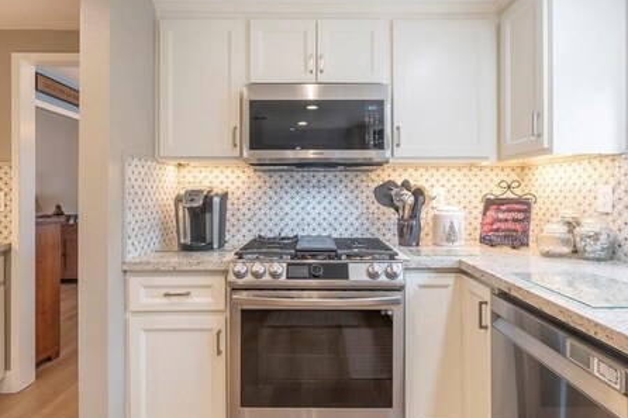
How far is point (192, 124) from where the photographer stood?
222cm

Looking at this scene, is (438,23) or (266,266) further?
(438,23)

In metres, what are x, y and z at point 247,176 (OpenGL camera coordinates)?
(-0.41, 0.20, -2.54)

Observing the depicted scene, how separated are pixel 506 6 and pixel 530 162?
870 mm

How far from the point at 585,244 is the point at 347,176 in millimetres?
1279

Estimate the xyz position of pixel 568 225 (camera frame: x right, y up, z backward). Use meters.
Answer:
(1.24, -0.08, -2.02)

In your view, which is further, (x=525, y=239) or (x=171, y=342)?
(x=525, y=239)

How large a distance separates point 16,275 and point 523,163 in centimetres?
318

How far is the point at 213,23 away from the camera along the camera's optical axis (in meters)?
2.20

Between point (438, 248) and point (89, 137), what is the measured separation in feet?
5.88

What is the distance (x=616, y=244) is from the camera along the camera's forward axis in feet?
6.14

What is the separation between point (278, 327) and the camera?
1864 millimetres

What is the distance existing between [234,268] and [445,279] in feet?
3.19

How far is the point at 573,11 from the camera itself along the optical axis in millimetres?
1816

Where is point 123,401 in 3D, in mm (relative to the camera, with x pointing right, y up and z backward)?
(-865, -872, -1895)

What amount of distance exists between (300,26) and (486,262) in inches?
60.3

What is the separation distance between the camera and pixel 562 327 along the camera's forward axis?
1.20 meters

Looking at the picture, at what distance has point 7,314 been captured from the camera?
8.48ft

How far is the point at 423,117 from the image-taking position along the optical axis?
2256 millimetres

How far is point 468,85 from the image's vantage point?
225cm

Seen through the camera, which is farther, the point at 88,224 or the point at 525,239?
the point at 525,239
